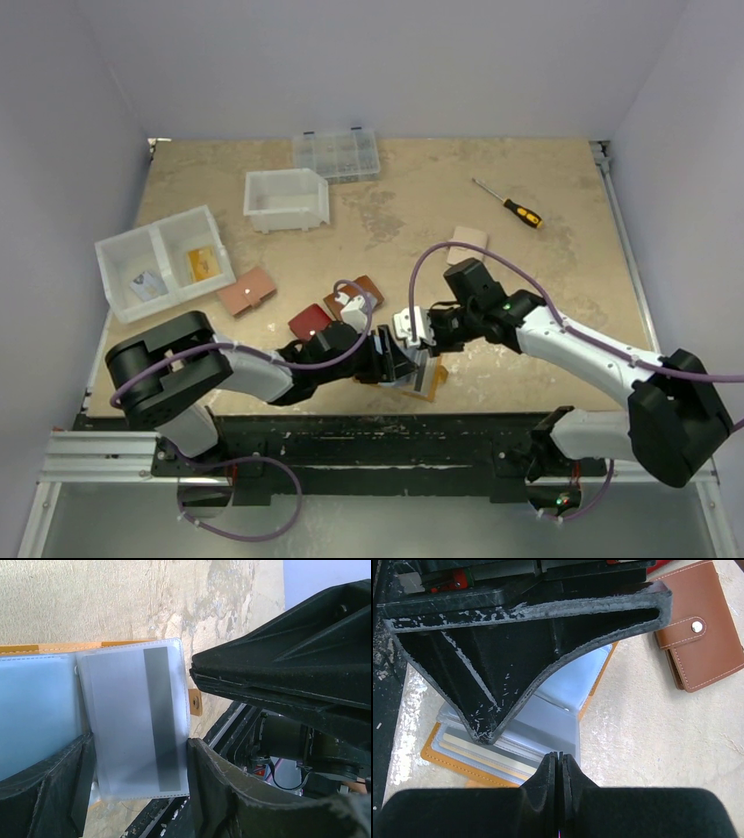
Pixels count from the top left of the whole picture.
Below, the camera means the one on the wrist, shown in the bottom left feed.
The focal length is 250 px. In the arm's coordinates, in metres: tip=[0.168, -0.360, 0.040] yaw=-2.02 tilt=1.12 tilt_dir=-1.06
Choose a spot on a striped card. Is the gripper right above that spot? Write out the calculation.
Striped card: at (160, 710)
Going straight down, the gripper lands at: (141, 741)
Error right in the picture ≈ 0.001 m
Error up in the picture ≈ 0.019 m
Picture right, in the arm's axes = (cos(yaw), sin(yaw)) = (cos(-2.02), sin(-2.02)) = (-0.434, -0.901)
Picture up, in the arm's axes = (-sin(yaw), cos(yaw)) = (0.901, -0.434)
Move = error right × picture right + error up × picture up = 0.001 × (-0.434, -0.901) + 0.019 × (0.901, -0.434) = (0.017, -0.009) m
Target = tip + move = (0.168, -0.360) + (0.017, -0.009) = (0.185, -0.369) m
Length of the move = √(0.017² + (-0.009)²) = 0.019 m
Lined up (within 0.02 m)? 0.019 < 0.02, so yes
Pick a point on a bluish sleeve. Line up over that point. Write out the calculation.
Bluish sleeve: at (9, 722)
Going straight down, the gripper lands at: (141, 741)
Error right in the picture ≈ -0.065 m
Error up in the picture ≈ 0.014 m
Picture right, in the arm's axes = (cos(yaw), sin(yaw)) = (cos(-2.02), sin(-2.02)) = (-0.434, -0.901)
Picture up, in the arm's axes = (-sin(yaw), cos(yaw)) = (0.901, -0.434)
Move = error right × picture right + error up × picture up = -0.065 × (-0.434, -0.901) + 0.014 × (0.901, -0.434) = (0.041, 0.052) m
Target = tip + move = (0.168, -0.360) + (0.041, 0.052) = (0.209, -0.308) m
Length of the move = √(0.041² + 0.052²) = 0.066 m
Lined up already (within 0.02 m)? 0.066 ≥ 0.02, so no
